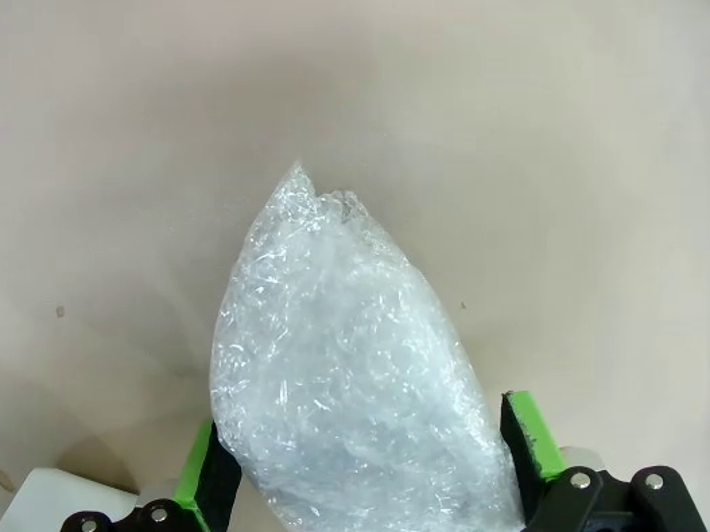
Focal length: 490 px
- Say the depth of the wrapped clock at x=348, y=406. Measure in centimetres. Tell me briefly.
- Somewhere near 9.6 cm.
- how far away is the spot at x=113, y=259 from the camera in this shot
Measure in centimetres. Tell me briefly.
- Approximately 15.5 cm.
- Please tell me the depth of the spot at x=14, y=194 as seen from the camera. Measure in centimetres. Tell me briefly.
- Roughly 14.4 cm.
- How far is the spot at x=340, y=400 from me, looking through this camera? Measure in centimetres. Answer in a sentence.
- The camera is 9.6 cm from the spot at x=340, y=400.
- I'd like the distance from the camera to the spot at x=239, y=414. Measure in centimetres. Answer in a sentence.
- The depth is 9.8 cm.
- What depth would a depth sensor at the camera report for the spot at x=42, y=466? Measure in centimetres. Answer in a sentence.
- I'd estimate 16.8 cm.
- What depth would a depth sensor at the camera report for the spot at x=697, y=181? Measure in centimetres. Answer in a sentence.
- It's about 18.0 cm away.
